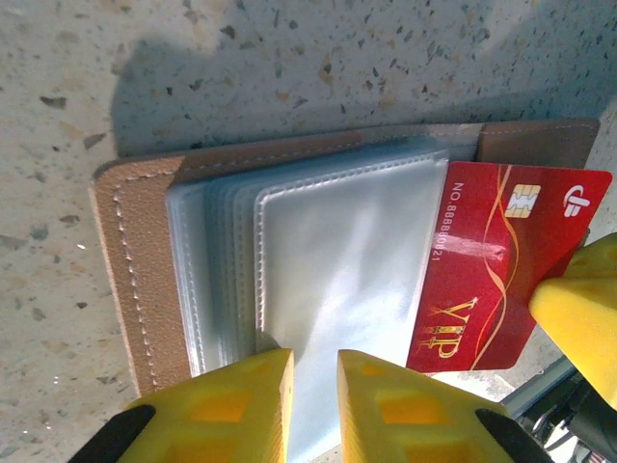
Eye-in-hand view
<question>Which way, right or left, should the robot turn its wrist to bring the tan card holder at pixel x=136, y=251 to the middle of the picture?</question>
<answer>left</answer>
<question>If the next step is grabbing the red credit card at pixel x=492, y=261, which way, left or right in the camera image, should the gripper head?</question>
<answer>right</answer>
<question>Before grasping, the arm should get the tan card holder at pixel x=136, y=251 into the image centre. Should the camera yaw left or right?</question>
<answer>left</answer>
